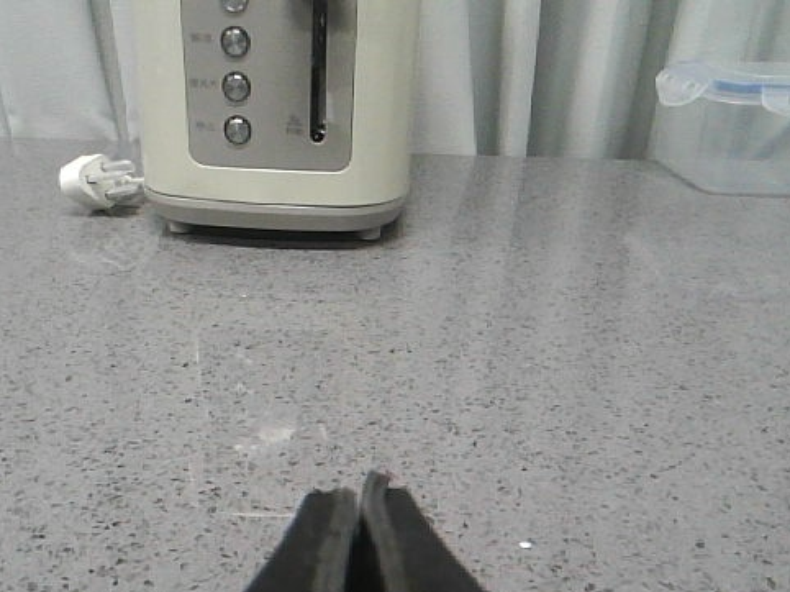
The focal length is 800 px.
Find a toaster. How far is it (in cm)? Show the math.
Pixel: (276, 102)
Endpoints: (141, 118), (410, 118)
Span in pixels = 410 - 141 = 269 px
Actual span ≈ 14.0 cm
Depth = focal length · actual span / span in pixels = 800 · 14.0 / 269 = 41.6 cm
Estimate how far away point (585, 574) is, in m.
0.217
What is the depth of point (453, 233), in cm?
47.8
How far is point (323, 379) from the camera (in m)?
0.308
